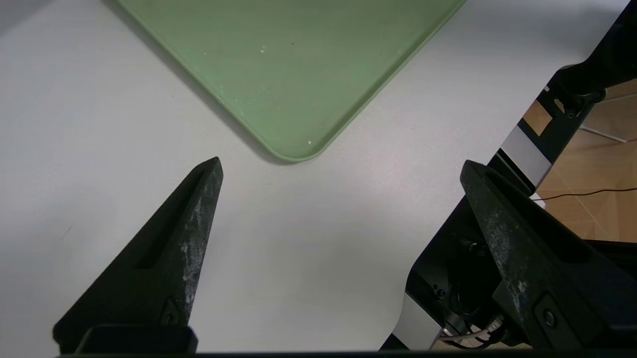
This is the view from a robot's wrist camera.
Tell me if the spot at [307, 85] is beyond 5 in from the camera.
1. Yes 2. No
1.
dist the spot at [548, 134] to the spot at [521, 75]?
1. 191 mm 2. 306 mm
1.
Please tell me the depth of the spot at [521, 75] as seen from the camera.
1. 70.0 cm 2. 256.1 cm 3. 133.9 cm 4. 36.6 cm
4.
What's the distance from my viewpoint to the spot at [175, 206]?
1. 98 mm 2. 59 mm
1.
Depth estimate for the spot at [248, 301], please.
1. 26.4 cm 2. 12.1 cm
1.
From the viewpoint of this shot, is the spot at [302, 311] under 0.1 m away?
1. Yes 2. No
2.
